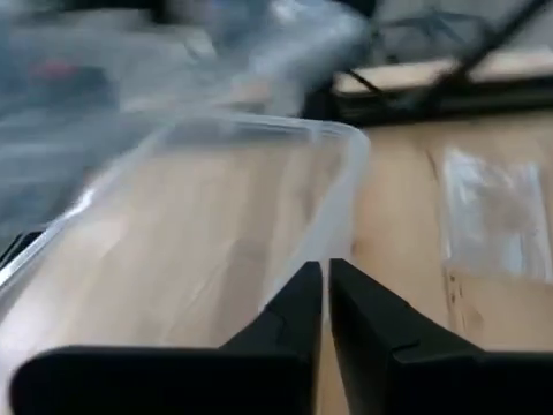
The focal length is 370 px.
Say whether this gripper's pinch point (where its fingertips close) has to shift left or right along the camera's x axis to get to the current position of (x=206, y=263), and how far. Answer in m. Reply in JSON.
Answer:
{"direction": "left", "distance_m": 0.091}

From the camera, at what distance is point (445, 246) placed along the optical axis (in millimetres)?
368

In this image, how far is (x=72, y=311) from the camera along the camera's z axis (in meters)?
0.407

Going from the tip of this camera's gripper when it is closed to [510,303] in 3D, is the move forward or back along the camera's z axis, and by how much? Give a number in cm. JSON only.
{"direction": "forward", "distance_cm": 20.4}

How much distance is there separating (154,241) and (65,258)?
0.387 ft

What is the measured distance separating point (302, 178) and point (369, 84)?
0.185 metres

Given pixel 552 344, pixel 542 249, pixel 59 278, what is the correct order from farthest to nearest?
pixel 59 278
pixel 542 249
pixel 552 344

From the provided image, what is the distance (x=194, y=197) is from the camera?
19.85 inches

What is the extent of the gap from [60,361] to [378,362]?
50 mm

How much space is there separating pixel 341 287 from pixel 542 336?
0.297 metres

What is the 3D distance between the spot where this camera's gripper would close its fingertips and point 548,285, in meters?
0.311

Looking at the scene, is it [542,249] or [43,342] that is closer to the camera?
[542,249]

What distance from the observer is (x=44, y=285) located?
0.443 meters

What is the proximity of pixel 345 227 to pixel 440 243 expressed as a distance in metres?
0.100

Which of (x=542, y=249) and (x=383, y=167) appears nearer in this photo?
(x=542, y=249)

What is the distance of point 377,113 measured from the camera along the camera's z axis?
20.79 inches

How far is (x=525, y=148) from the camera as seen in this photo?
0.442 metres

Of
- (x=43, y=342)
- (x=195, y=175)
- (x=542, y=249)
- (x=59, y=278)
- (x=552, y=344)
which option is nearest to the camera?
(x=552, y=344)

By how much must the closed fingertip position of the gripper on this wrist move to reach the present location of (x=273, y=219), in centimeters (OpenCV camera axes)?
(-1.7, -0.5, 33.7)

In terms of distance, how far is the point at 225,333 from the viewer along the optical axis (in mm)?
350

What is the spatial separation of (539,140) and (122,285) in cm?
52.6

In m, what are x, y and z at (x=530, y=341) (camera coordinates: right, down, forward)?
(0.203, 0.107, 0.288)

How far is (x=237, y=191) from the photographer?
49.4cm

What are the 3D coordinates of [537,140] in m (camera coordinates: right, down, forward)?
(0.323, -0.083, 0.448)

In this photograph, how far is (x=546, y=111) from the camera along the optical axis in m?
0.483

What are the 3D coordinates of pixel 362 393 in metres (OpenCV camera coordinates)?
(0.018, 0.038, 0.075)
